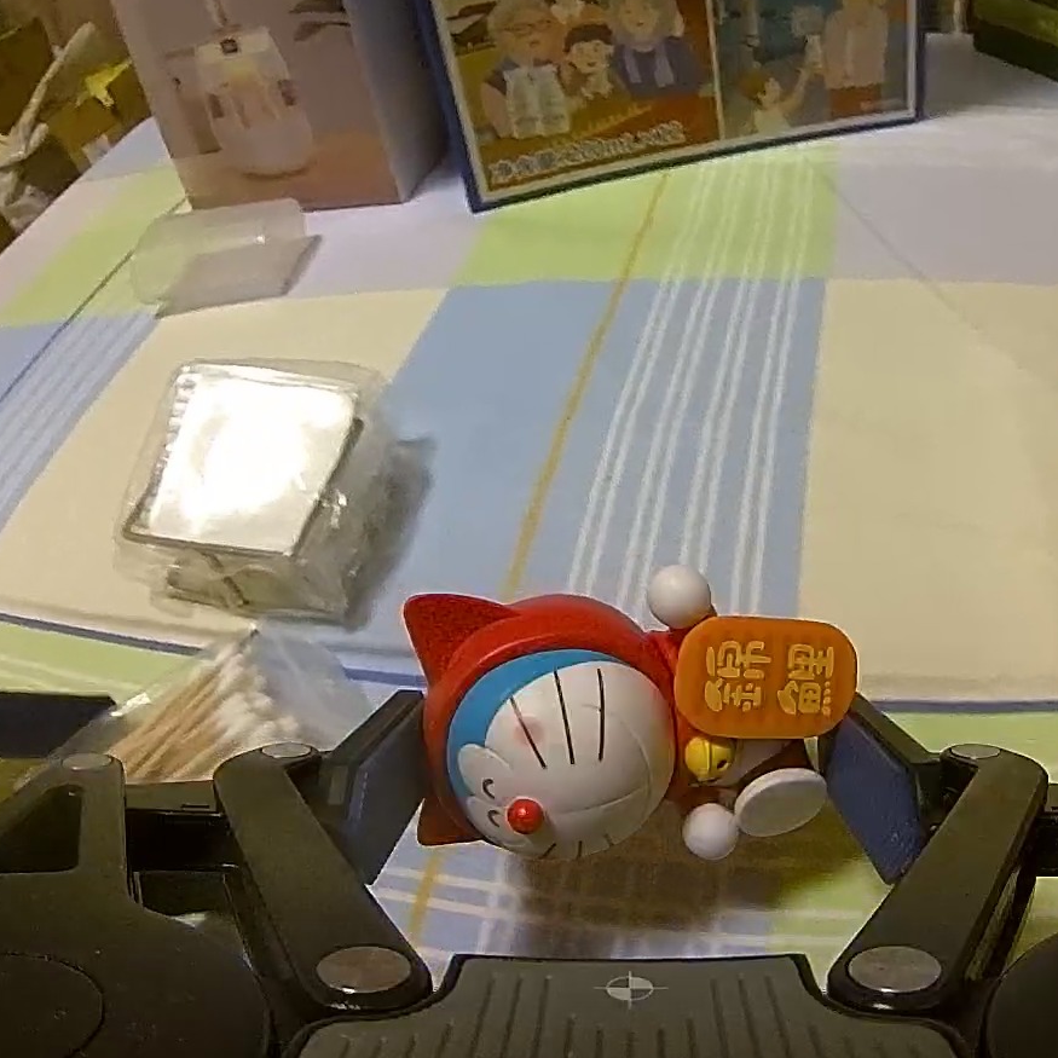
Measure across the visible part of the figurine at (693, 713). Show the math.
Physical span ≈ 5.9 cm
Edge pixels: (423, 713), (844, 713)
Span in the image = 844 - 423 = 421 px
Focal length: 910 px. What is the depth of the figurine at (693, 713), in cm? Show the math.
Depth = focal length × physical span / span in the image = 910 × 5.9 / 421 = 12.8 cm
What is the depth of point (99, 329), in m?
0.373
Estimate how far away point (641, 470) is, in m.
0.260
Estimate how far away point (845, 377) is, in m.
0.274
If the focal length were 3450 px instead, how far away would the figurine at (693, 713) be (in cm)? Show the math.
Depth = focal length × physical span / span in the image = 3450 × 5.9 / 421 = 48.3 cm
